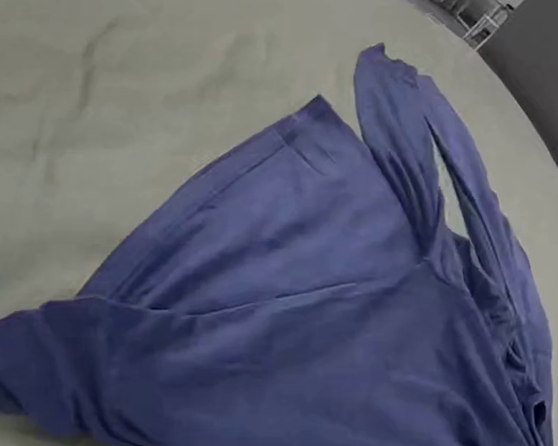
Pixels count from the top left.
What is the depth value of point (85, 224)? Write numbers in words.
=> two hundred twenty-four millimetres
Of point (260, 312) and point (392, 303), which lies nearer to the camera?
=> point (260, 312)
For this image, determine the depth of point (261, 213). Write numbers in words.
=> two hundred ninety-four millimetres
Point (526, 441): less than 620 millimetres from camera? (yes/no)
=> yes
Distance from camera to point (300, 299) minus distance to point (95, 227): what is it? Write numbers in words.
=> thirty-seven millimetres
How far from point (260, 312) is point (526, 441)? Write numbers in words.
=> two hundred fifty millimetres
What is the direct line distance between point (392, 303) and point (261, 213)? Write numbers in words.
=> one hundred nineteen millimetres
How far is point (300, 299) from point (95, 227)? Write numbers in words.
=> one hundred thirty-seven millimetres
